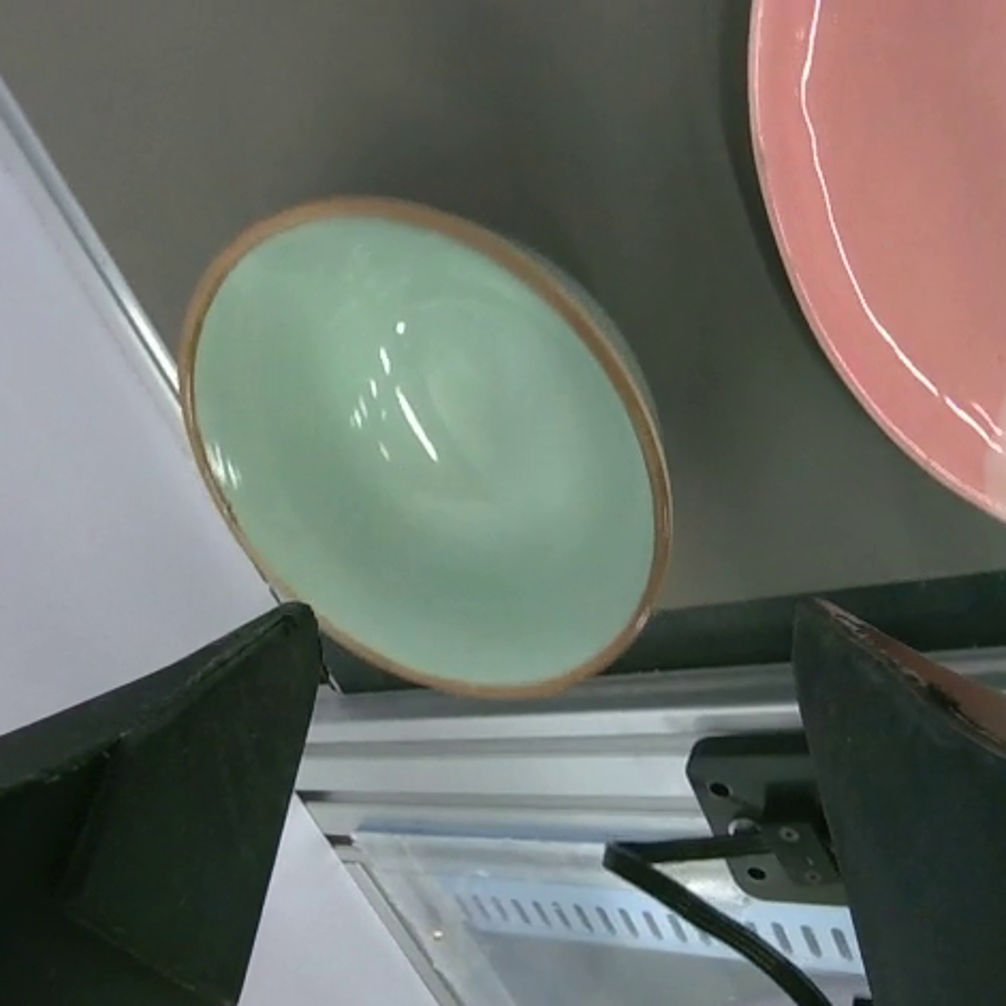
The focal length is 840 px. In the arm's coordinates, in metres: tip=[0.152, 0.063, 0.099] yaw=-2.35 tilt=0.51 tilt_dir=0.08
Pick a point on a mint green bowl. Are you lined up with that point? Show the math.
Mint green bowl: pixel (419, 417)
Going straight down, the gripper lands at: (626, 513)
Error right in the image: about -0.064 m
Error up in the image: about 0.003 m
Image right, in the arm's axes = (cos(yaw), sin(yaw)) = (cos(-2.35), sin(-2.35)) = (-0.703, -0.711)
Image up, in the arm's axes = (-sin(yaw), cos(yaw)) = (0.711, -0.703)
Move = error right * image right + error up * image up = -0.064 * (-0.703, -0.711) + 0.003 * (0.711, -0.703) = (0.047, 0.043) m
Goal = tip + move = (0.152, 0.063) + (0.047, 0.043) = (0.199, 0.106) m
Length of the move = sqrt(0.047^2 + 0.043^2) = 0.064 m
Lined up (within 0.02 m)? 0.064 >= 0.02, so no
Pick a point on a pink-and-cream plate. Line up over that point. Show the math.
Pink-and-cream plate: pixel (989, 176)
Going straight down, the gripper lands at: (626, 513)
Error right in the image: about 0.057 m
Error up in the image: about 0.066 m
Image right, in the arm's axes = (cos(yaw), sin(yaw)) = (cos(-2.35), sin(-2.35)) = (-0.703, -0.711)
Image up, in the arm's axes = (-sin(yaw), cos(yaw)) = (0.711, -0.703)
Move = error right * image right + error up * image up = 0.057 * (-0.703, -0.711) + 0.066 * (0.711, -0.703) = (0.007, -0.087) m
Goal = tip + move = (0.152, 0.063) + (0.007, -0.087) = (0.159, -0.024) m
Length of the move = sqrt(0.007^2 + (-0.087)^2) = 0.087 m
Lined up already (within 0.02 m)? 0.087 >= 0.02, so no
